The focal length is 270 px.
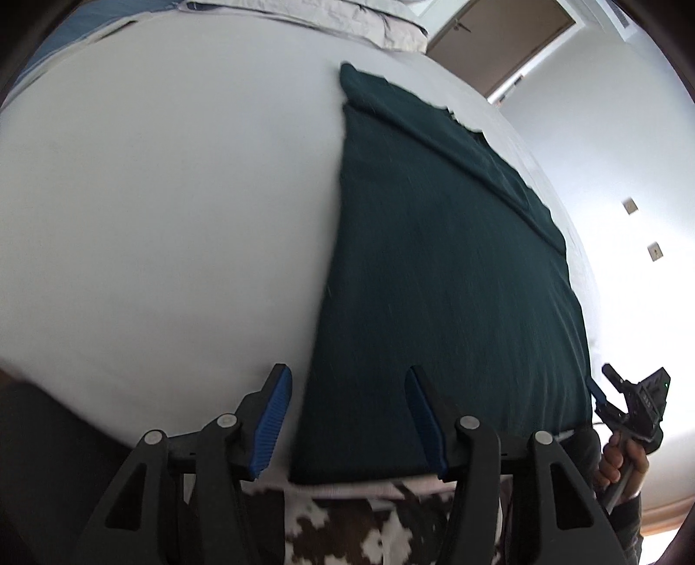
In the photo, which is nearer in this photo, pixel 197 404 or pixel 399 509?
pixel 197 404

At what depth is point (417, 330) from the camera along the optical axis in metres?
0.164

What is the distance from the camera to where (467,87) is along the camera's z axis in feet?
2.899

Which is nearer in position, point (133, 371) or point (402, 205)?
point (133, 371)

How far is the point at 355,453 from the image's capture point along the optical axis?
123mm

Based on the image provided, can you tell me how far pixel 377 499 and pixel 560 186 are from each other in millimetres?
2052

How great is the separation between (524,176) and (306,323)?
71.4 centimetres

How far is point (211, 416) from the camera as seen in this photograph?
0.106 metres

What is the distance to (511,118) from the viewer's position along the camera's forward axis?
5.631 feet

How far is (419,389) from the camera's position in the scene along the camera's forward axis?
0.096 meters

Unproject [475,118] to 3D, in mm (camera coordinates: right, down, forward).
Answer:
(358, -505, 562)

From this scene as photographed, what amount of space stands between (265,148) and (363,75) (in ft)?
0.915

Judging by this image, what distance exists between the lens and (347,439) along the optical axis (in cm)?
12.5

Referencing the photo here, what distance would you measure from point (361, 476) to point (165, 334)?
0.124 metres

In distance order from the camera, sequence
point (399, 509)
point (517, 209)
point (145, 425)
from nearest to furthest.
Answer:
point (145, 425), point (399, 509), point (517, 209)

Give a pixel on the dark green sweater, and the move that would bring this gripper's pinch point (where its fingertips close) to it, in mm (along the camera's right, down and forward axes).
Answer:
[439,270], offset (68, -56, 61)

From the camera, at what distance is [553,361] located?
0.769 ft

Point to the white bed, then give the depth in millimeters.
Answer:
(165, 208), 126 millimeters

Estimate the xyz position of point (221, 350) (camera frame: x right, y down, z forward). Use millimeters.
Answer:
(-62, 26, 119)
